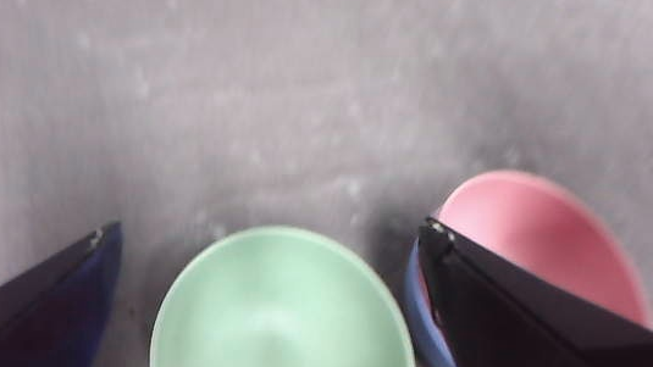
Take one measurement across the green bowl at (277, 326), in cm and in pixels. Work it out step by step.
Real size ≈ 14.7 cm
Edge pixels: (156, 322), (404, 322)
Size in pixels = 404 - 156 = 248 px
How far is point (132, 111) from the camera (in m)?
0.494
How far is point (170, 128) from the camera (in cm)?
48.9
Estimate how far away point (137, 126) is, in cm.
48.5
